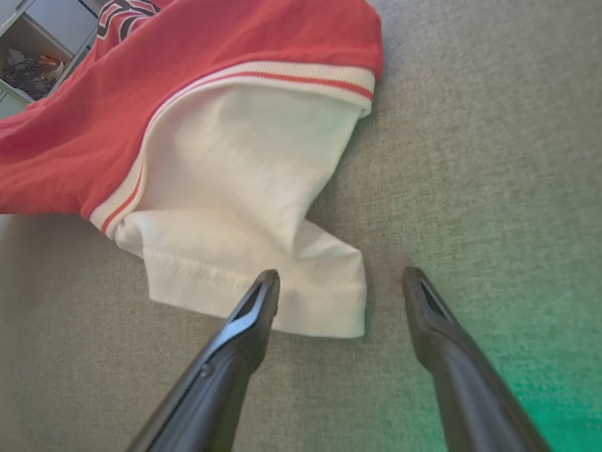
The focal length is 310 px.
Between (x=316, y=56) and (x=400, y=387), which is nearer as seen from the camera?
(x=400, y=387)

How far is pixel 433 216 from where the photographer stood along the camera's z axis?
0.307 feet

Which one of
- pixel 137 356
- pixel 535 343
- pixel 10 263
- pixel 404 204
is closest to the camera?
pixel 535 343

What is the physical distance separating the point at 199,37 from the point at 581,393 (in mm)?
195

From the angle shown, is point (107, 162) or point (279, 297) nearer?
point (279, 297)

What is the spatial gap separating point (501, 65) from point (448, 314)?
84 mm

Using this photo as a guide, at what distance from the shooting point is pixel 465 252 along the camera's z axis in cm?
8.6

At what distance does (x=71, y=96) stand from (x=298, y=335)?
0.182m

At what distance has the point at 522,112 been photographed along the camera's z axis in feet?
0.288

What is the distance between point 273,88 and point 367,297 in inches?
3.16

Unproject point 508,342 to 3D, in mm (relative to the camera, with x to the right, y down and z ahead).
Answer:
(54, 31, 76)

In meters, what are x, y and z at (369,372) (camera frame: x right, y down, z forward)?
(0.021, 0.045, 0.094)

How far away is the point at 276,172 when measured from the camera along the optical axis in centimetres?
10.8

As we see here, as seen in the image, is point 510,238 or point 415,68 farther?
point 415,68

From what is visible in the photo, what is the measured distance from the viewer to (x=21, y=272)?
0.798ft

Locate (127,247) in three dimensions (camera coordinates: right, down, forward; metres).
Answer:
(-0.080, 0.010, 0.153)

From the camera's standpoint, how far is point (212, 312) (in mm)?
112

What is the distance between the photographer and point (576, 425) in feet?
0.219

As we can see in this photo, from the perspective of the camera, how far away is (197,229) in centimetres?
11.8

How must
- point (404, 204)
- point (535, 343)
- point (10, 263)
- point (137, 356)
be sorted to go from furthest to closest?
point (10, 263), point (137, 356), point (404, 204), point (535, 343)

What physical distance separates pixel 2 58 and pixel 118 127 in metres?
2.861

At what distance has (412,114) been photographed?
10.8 centimetres

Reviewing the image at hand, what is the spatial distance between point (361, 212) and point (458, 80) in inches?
2.26
